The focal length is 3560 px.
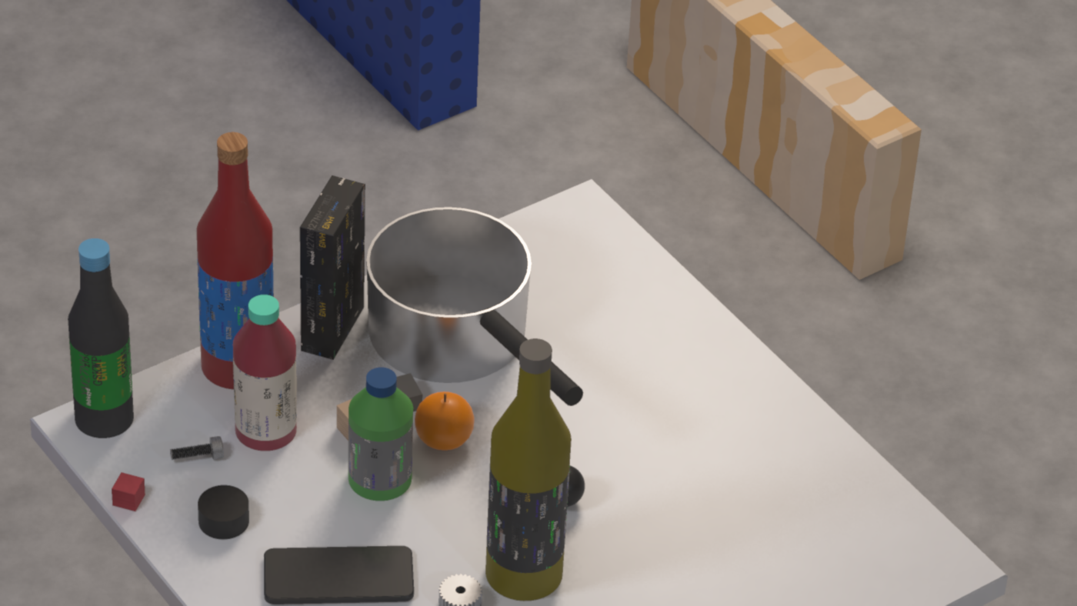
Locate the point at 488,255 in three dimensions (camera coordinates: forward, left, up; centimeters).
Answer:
(376.2, 5.2, 5.0)

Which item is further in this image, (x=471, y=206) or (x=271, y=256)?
(x=471, y=206)

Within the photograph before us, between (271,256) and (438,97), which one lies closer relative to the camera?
(271,256)

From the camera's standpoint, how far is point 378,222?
496.0 centimetres

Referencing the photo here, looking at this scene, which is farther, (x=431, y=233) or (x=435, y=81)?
(x=435, y=81)

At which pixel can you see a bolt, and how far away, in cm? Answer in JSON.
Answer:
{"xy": [200, 450], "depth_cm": 357.3}

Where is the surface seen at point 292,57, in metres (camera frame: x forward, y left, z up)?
(5.222, 0.361, 0.361)

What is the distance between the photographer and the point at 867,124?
477.6 centimetres

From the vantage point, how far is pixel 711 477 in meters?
3.59

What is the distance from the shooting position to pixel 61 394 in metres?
4.68

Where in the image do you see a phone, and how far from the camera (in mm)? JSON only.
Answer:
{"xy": [338, 574], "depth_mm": 3463}

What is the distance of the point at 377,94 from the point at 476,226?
1.45 metres

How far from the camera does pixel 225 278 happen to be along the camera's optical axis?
11.667 ft

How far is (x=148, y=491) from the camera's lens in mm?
3548

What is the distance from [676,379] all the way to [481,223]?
0.865 feet

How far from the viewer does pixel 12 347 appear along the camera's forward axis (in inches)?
186.89

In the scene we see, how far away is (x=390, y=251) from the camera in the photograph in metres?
3.74

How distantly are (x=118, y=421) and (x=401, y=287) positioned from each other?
0.36 meters

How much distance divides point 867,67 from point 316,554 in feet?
6.56
